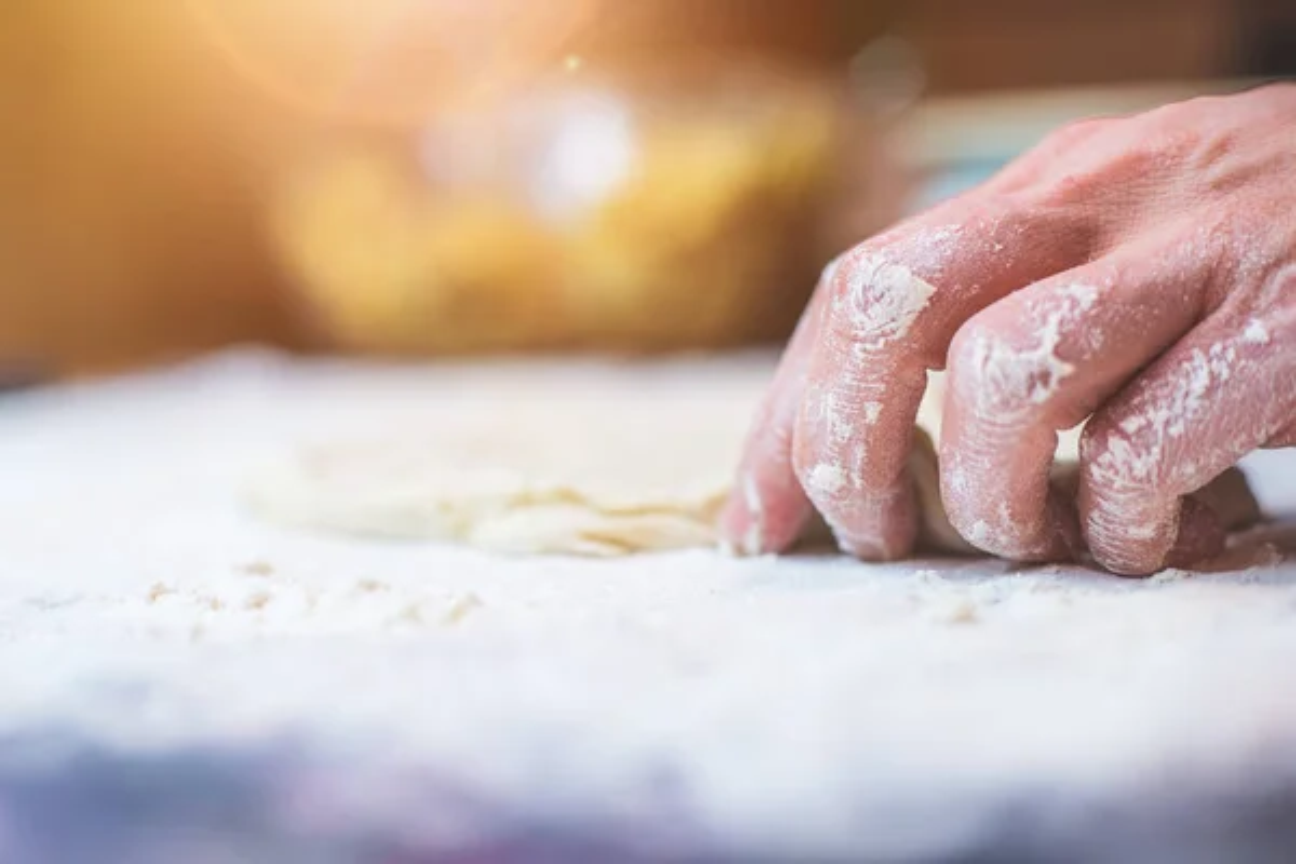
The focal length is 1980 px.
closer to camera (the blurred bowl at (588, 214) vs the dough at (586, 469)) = The dough
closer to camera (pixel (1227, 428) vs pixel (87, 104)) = Pixel (1227, 428)
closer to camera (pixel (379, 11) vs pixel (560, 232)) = Pixel (560, 232)
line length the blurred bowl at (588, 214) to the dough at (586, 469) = 292 mm
